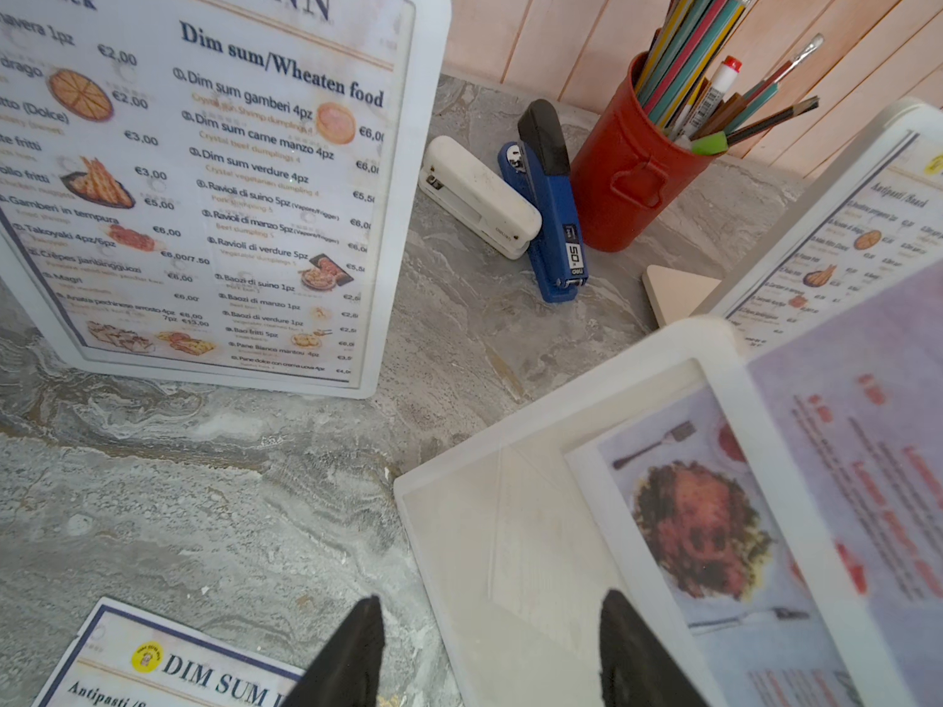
Prompt: I need to know whether the pinkish SPECIAL MENU sheet near (935, 400) is less than 190 mm from the hand's fingertips.
Response: Yes

Prompt: What is the forward (approach-axis) distance from the jaw tips to the blue stapler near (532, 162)? Reply in plain English.
Response: Around 321 mm forward.

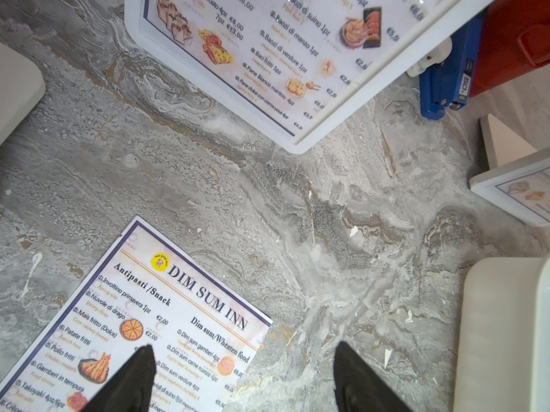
Prompt: I need to know whether the framed DIM SUM INN menu near (291, 57) is less than 350 mm from the hand's fingertips.
Response: Yes

